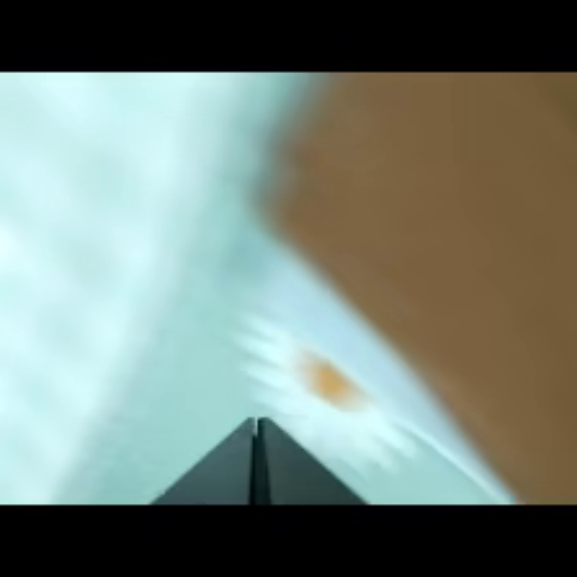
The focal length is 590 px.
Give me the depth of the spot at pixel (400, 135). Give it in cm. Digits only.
37.0
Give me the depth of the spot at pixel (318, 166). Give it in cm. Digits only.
39.4
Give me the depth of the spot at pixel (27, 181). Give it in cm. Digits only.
46.9
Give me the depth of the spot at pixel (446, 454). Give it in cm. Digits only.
41.9
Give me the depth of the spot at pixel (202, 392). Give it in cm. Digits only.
48.4
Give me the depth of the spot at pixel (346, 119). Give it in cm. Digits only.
37.9
